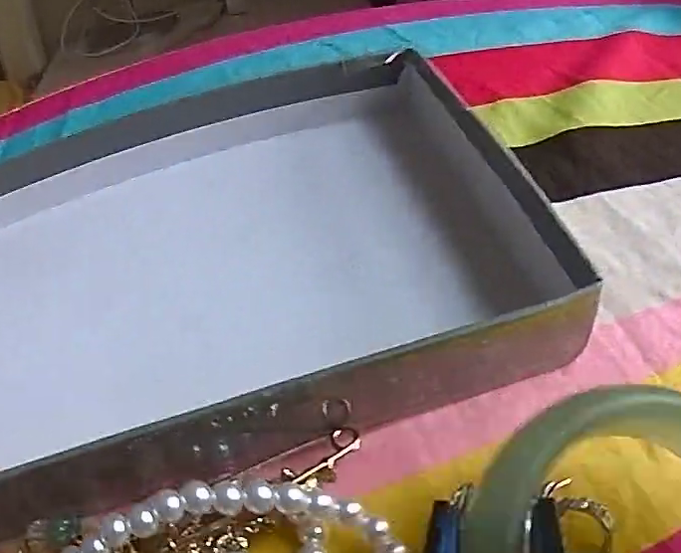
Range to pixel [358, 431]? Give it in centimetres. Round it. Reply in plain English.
Measured from the camera, pixel [358, 431] is 16 cm away.

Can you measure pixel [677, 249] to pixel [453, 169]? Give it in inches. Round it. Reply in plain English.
distance from pixel [677, 249] to pixel [453, 169] is roughly 4 in

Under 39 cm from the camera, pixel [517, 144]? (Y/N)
Y

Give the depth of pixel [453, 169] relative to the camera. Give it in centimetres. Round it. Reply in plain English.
The distance from the camera to pixel [453, 169] is 24 cm.

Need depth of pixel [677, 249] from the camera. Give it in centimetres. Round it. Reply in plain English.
From the viewpoint of this photo, pixel [677, 249] is 20 cm away.

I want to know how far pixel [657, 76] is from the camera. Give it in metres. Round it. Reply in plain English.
In camera coordinates, pixel [657, 76] has a depth of 0.31 m.

